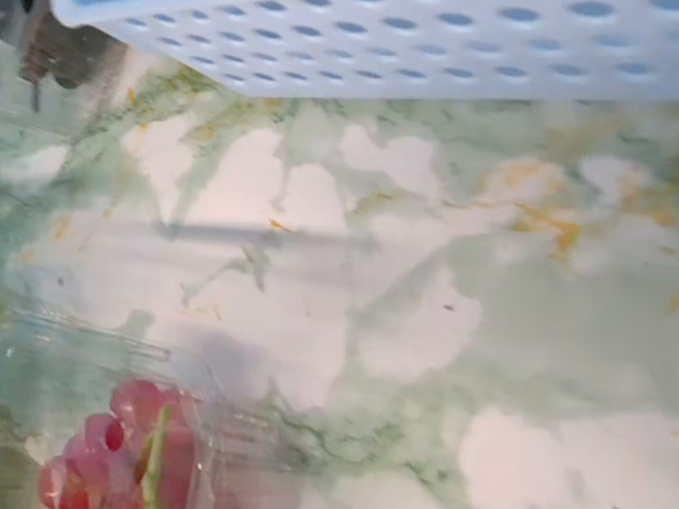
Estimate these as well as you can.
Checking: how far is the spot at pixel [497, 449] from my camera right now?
Somewhere near 19.5 cm.
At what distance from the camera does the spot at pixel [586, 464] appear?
Approximately 18.3 cm.
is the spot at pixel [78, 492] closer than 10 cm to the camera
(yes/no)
no
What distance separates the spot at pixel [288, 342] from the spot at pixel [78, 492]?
About 8.8 cm apart.
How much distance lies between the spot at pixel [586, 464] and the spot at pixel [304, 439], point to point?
Estimated: 8.3 cm.
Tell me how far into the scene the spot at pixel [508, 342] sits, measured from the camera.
I'd say 20.1 cm.
